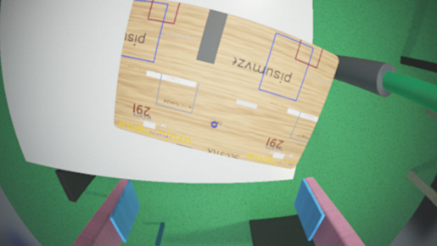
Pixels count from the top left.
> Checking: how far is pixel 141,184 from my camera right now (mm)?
About 1619 mm from the camera.
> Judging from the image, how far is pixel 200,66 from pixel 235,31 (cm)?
~9.7 cm
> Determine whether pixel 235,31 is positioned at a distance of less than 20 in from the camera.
Yes.
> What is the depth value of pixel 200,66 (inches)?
Roughly 13.9 in from the viewpoint.
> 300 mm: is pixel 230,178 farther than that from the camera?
Yes.
